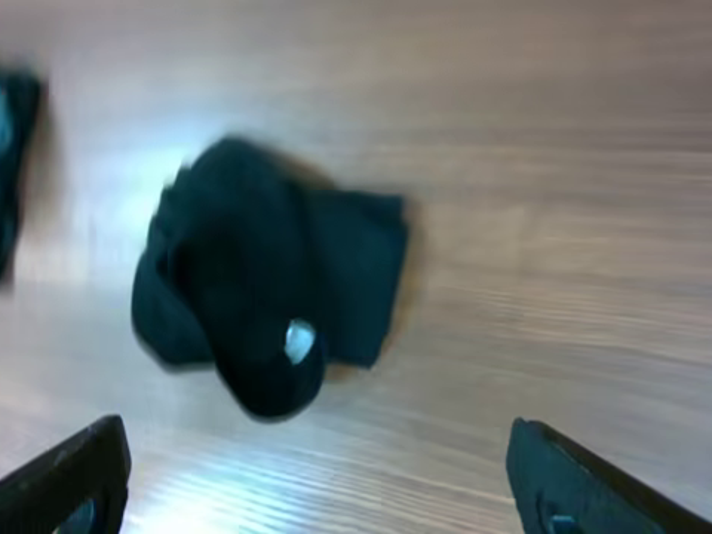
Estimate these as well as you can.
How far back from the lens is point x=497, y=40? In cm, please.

Approx. 38.9 centimetres

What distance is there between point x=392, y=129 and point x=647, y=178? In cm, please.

Approx. 19.4 centimetres

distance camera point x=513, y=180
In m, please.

Approx. 0.377 metres

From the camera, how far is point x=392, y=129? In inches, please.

Approx. 16.2 inches

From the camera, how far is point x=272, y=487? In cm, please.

Approx. 42.2 centimetres

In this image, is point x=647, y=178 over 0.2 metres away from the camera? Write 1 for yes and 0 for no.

1

